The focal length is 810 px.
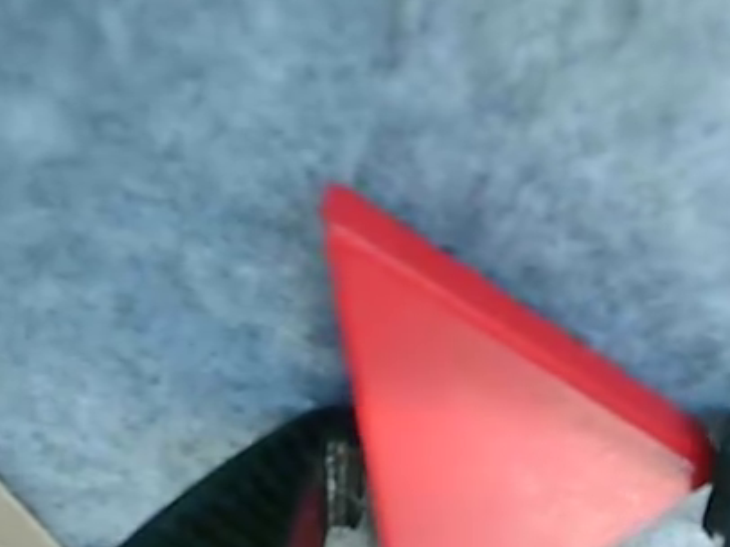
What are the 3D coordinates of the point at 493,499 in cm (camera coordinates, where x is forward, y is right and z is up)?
(11.2, 1.8, -3.1)

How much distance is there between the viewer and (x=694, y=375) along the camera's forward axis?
10.8 centimetres

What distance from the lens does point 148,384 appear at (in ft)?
0.376

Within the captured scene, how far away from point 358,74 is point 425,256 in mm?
22

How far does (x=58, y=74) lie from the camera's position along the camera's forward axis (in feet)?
0.285

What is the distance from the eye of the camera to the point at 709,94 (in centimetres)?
8.4

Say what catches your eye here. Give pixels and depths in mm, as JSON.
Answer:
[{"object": "red triangle", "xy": [486, 445], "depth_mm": 106}]

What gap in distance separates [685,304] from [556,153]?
0.029 meters

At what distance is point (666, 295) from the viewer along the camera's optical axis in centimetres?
10.1

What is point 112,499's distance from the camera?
0.429ft

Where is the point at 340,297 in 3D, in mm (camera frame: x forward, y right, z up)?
(95, -3, -3)

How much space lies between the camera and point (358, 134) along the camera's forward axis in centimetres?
8.9

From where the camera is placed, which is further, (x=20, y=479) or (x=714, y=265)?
(x=20, y=479)

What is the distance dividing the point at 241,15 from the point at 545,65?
0.031 meters

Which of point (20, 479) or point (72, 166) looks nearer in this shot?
point (72, 166)

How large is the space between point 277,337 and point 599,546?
5.6 cm

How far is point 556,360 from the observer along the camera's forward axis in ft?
0.322
